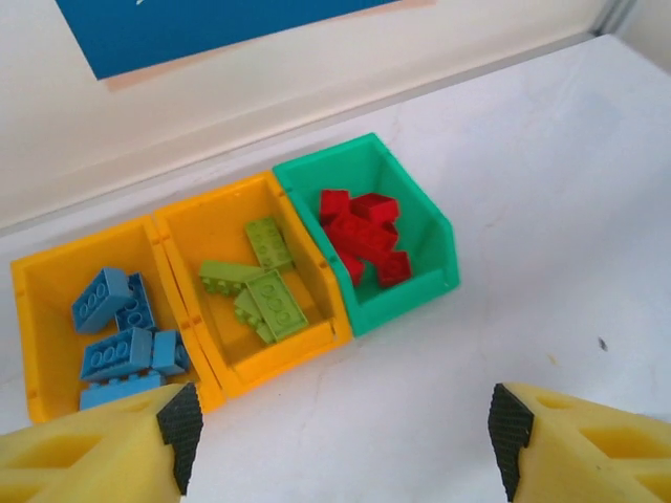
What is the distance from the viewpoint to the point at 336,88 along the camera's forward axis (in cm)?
56.0

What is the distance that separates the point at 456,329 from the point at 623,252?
230 millimetres

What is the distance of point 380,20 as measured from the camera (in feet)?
1.665

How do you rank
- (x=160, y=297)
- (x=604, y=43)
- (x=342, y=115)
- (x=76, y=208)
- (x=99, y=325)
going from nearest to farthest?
(x=99, y=325), (x=160, y=297), (x=76, y=208), (x=342, y=115), (x=604, y=43)

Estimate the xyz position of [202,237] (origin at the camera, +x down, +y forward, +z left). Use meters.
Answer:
(-0.014, 0.427, 0.138)

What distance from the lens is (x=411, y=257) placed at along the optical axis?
0.447 m

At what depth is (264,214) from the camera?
1.459 ft

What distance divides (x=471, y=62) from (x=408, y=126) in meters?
0.191

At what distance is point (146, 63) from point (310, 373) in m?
0.348

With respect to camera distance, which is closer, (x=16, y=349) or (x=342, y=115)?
(x=16, y=349)

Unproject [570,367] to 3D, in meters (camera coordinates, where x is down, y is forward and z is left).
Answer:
(0.113, 0.396, -0.228)

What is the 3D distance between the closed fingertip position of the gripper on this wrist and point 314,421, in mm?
294

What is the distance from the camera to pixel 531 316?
0.423m

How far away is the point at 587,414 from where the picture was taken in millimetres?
73

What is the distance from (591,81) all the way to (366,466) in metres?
0.648

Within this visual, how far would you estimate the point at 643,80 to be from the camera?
64.0cm

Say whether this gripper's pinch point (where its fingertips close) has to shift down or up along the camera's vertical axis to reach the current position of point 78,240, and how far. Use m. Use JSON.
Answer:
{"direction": "up", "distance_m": 0.044}

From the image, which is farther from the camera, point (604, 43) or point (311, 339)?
point (604, 43)

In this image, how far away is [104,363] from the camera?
0.352 metres

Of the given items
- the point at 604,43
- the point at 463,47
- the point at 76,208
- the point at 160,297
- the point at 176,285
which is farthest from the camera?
the point at 604,43

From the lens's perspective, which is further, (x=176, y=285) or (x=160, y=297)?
(x=160, y=297)

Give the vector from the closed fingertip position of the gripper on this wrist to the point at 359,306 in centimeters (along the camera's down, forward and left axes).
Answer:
(1.4, 27.3, -1.9)

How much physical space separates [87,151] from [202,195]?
0.173m

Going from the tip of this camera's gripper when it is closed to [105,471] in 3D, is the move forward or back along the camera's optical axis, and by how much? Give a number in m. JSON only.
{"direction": "back", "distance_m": 0.034}

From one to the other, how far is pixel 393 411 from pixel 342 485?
75mm

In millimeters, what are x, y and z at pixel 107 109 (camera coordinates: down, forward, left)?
(-149, 430, 240)

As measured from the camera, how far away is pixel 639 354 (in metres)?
0.405
